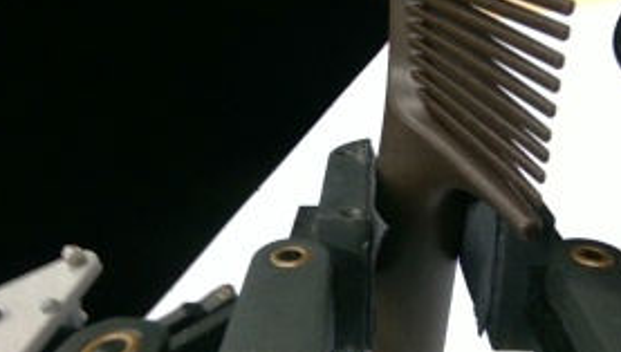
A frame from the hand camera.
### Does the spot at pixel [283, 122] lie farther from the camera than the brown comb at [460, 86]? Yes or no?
Yes.

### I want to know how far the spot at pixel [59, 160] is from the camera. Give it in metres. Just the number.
1.068

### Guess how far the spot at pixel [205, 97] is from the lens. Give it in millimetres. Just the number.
1203

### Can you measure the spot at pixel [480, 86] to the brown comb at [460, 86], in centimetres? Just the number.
0.5

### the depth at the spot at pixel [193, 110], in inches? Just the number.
46.9

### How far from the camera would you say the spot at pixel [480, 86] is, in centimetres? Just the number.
6.9

